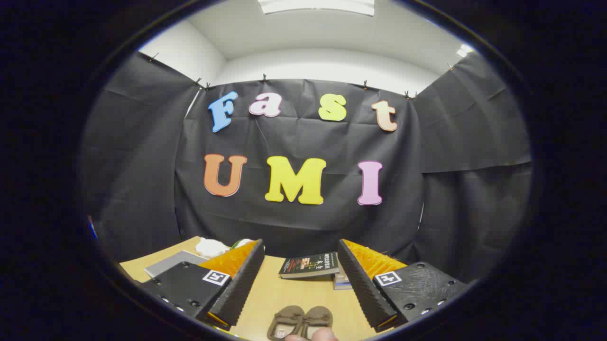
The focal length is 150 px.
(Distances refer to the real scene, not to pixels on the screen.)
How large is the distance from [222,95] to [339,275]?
1.62 metres

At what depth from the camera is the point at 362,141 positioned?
0.92 meters

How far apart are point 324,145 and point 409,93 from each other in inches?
43.13

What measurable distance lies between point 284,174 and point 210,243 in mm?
619

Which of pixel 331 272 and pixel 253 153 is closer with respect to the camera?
pixel 331 272

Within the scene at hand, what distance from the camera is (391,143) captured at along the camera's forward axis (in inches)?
35.65

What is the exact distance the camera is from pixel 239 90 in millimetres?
1010

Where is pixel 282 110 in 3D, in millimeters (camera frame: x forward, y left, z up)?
(959, 172, 494)

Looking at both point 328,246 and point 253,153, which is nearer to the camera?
point 328,246

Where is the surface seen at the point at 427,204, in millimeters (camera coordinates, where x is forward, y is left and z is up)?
(763, -801, -238)

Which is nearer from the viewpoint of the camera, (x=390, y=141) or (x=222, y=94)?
(x=390, y=141)

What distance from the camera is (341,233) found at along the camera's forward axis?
849 millimetres

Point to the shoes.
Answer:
(300, 322)

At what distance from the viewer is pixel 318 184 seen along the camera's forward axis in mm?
894

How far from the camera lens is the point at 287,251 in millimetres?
832

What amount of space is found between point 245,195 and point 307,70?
1.25m

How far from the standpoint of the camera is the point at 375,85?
100.4cm

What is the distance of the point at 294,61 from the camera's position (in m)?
1.07

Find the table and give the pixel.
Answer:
[284,296]
